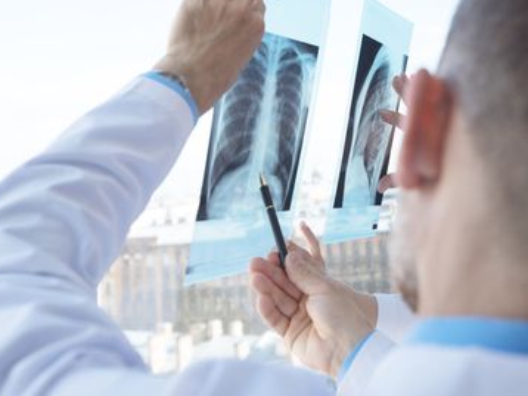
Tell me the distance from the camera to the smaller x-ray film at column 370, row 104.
about 1.65m
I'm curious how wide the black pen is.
about 0.01m
